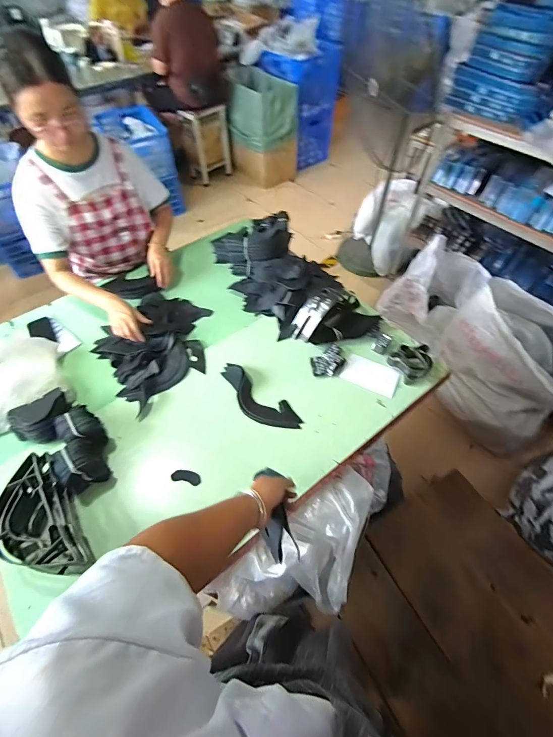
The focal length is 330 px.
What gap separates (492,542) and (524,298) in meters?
0.981

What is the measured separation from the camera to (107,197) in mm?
1063

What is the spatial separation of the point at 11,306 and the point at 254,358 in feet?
6.709

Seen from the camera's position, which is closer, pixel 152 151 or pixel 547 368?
pixel 547 368

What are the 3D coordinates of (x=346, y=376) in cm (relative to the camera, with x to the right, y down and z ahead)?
(20.7, 2.5, 98.3)

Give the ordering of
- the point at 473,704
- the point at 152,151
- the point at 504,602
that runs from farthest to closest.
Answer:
the point at 152,151 > the point at 504,602 > the point at 473,704

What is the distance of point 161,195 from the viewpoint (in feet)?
4.038

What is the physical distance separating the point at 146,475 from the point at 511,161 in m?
1.925

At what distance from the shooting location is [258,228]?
1252mm

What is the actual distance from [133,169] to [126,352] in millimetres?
635

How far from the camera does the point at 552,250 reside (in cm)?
137.9

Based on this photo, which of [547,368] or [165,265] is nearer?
[165,265]

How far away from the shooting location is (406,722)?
1.083 meters

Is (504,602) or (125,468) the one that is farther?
(504,602)

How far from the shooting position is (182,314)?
3.690 ft

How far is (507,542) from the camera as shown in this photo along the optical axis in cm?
126.0

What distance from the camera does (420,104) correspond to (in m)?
2.163

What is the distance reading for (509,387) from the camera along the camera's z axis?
143.1 cm

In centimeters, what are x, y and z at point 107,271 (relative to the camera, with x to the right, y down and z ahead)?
(-62.5, -35.8, 123.6)

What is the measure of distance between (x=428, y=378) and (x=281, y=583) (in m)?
0.664

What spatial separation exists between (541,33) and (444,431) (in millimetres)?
1522

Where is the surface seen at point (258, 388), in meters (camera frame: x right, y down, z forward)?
(-0.053, 0.057, 0.957)

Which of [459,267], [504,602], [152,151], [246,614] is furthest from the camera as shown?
[152,151]
